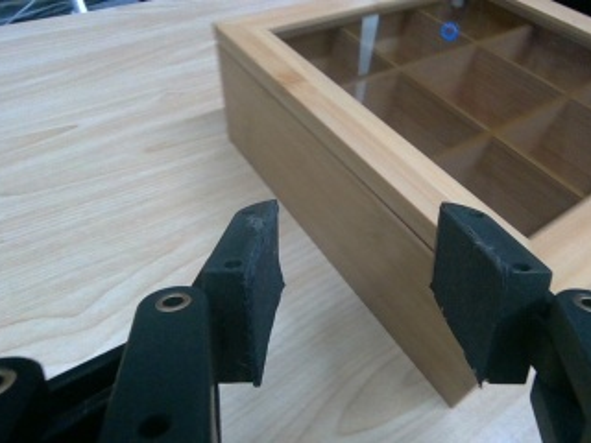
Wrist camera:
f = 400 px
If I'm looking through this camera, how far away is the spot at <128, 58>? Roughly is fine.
Around 0.38 m.
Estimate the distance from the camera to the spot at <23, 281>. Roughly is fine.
Around 0.22 m.
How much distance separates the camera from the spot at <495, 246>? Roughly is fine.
Around 0.08 m.
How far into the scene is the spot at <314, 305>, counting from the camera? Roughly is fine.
Around 0.22 m.
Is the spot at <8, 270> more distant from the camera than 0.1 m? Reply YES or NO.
YES.
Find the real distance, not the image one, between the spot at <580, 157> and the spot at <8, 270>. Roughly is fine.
Around 0.33 m.
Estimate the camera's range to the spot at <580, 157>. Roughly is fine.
Around 0.22 m.
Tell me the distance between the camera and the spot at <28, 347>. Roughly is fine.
Around 0.20 m.
